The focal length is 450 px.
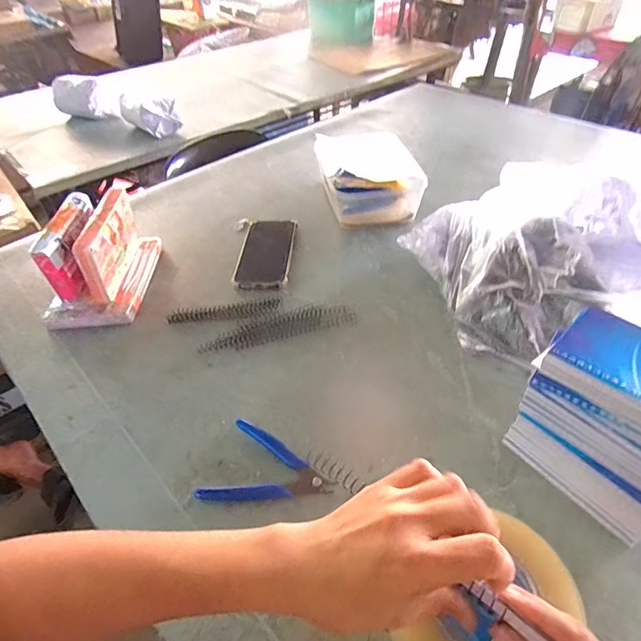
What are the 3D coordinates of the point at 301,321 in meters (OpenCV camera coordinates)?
(-0.025, 0.002, 0.611)

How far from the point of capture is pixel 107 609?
0.853 ft

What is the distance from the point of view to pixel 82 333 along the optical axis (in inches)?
24.76

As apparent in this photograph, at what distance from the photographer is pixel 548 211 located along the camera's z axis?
1.989 ft

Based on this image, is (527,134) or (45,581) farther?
(527,134)

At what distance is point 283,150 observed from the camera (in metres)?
1.032

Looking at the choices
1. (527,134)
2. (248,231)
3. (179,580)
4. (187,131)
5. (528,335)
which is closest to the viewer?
(179,580)

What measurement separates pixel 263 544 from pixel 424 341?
37.2cm

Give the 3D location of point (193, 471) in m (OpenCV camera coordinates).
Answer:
(-0.129, 0.155, 0.462)

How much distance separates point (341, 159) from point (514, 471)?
59.7 centimetres

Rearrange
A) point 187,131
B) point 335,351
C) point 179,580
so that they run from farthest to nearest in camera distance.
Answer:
point 187,131 → point 335,351 → point 179,580

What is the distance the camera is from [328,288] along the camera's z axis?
0.656m

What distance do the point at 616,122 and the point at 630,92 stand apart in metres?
0.242

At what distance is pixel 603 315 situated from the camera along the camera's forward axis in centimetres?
39.0

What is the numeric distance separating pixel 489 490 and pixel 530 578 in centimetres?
10.4

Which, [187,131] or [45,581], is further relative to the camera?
[187,131]

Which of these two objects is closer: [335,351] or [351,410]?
[351,410]

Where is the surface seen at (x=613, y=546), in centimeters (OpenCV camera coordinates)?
(25.0, 19.2, 38.4)

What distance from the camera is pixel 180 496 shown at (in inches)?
17.36

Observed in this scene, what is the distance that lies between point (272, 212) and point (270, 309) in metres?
0.280

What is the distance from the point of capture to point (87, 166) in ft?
4.390

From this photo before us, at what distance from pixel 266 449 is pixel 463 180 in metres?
0.717

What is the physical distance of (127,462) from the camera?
1.548 ft
